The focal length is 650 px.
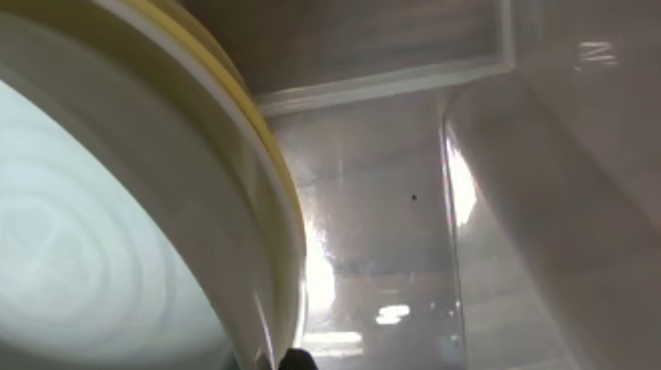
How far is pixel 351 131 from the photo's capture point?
169mm

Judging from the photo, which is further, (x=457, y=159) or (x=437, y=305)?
(x=437, y=305)

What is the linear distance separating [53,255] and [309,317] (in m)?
0.082

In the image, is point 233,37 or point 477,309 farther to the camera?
point 477,309

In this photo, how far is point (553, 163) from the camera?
0.174 m

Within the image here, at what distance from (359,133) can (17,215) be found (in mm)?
86

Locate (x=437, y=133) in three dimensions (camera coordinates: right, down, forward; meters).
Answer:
(0.027, -0.013, 0.170)

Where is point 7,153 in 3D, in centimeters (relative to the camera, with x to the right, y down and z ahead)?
(-7.1, -0.7, 13.6)

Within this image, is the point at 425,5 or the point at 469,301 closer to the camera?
the point at 425,5

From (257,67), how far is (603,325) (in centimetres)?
12.5

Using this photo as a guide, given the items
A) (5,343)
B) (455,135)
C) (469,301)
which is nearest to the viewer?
(5,343)

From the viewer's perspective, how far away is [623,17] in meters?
0.156

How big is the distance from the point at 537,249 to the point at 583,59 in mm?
55

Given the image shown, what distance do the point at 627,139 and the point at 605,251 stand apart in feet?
0.111

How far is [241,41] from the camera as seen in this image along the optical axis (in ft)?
0.515

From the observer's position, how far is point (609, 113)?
0.168 meters

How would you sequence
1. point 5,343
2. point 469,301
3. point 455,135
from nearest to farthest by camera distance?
point 5,343 → point 455,135 → point 469,301

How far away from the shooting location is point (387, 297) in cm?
19.5

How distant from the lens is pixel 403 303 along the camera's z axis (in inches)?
7.72

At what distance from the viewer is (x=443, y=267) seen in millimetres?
190

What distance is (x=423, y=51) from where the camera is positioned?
159 millimetres

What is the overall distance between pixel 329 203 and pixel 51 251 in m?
0.073

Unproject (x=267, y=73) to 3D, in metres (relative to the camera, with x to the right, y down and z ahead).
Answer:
(-0.016, -0.028, 0.161)
